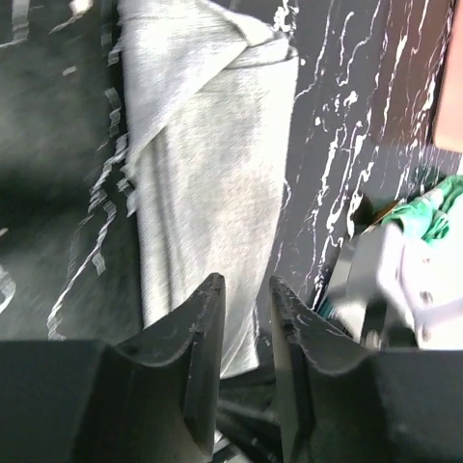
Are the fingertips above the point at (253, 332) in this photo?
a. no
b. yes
b
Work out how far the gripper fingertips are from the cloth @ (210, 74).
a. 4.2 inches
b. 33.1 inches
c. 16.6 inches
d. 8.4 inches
a
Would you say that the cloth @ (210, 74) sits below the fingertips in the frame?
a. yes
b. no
b
